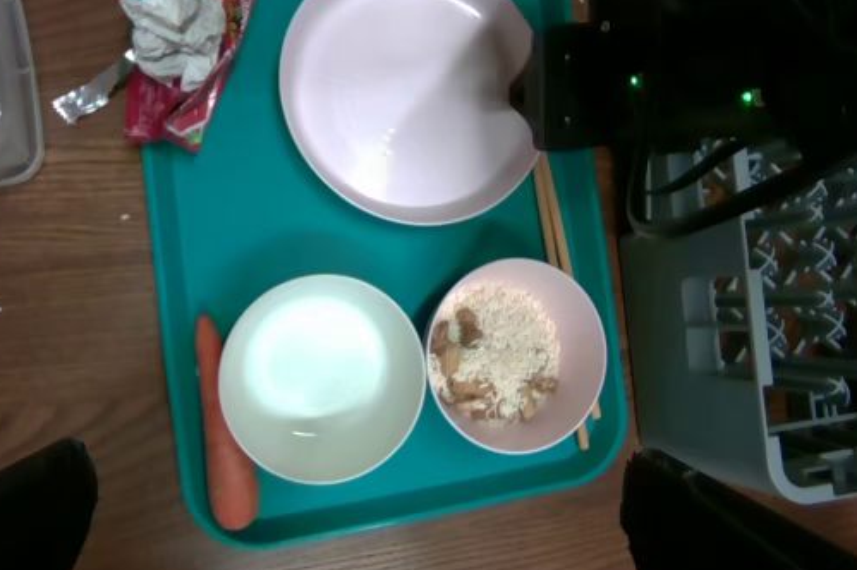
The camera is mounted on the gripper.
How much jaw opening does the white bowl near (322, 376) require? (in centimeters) Approximately 11.9 centimetres.
